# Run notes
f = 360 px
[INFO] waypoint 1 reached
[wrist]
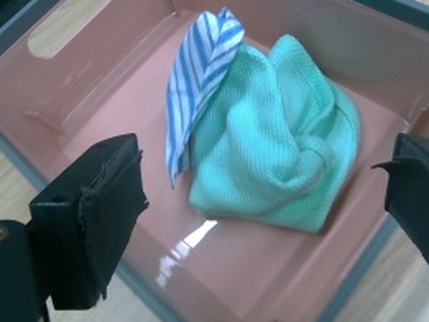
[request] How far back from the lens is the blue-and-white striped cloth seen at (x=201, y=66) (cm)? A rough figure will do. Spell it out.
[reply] twenty-four centimetres
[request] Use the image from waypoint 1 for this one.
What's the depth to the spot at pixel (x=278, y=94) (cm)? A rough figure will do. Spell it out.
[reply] twenty-three centimetres
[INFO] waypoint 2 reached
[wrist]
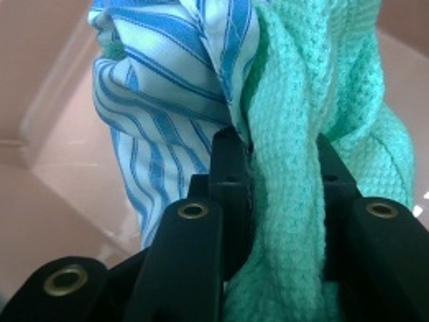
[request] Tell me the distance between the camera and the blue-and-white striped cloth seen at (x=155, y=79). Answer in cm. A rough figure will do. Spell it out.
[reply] ten centimetres
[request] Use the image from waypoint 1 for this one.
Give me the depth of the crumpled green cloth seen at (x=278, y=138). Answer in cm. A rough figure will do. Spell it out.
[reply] twenty-two centimetres
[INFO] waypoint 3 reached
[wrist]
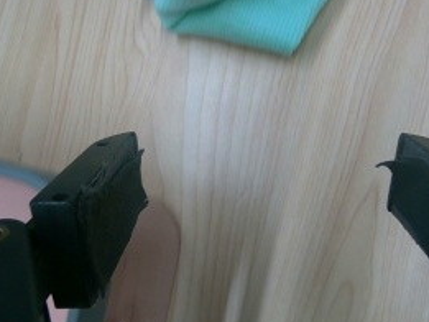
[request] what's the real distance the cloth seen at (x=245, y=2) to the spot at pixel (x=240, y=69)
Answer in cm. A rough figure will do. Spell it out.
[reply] four centimetres
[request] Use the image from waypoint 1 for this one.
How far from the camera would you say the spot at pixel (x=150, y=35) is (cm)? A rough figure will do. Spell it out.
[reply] thirty-three centimetres
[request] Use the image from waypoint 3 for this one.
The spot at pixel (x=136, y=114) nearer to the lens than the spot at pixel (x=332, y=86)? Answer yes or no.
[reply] no
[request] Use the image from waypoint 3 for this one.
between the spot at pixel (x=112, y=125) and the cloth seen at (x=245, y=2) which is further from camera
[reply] the spot at pixel (x=112, y=125)
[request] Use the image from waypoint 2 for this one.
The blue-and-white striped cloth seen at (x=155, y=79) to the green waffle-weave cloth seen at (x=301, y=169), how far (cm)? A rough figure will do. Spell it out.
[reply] five centimetres
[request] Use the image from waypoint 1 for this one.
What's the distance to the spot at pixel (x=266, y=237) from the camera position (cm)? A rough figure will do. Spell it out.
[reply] twenty-four centimetres
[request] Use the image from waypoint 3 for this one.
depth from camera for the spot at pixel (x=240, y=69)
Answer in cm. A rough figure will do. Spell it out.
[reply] twenty centimetres
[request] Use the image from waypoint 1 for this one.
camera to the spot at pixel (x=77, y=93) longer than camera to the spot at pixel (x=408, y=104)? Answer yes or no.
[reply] yes
